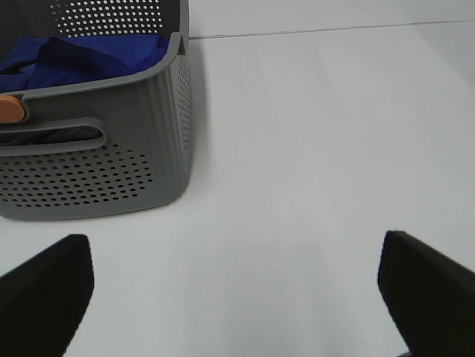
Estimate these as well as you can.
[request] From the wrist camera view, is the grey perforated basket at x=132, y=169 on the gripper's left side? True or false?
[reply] True.
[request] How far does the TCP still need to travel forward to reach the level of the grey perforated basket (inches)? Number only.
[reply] 9.7
